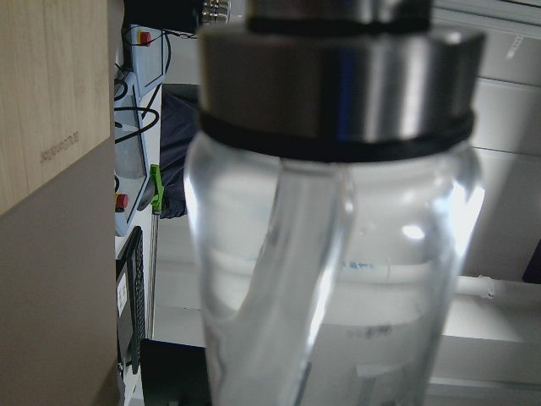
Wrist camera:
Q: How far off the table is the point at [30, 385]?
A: 0.0 cm
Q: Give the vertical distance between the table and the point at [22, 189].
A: 1.6 cm
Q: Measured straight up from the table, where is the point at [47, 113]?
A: 1.6 cm
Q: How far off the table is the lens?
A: 18.4 cm
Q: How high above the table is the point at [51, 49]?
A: 1.5 cm
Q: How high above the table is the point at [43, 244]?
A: 0.0 cm
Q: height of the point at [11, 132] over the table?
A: 1.6 cm
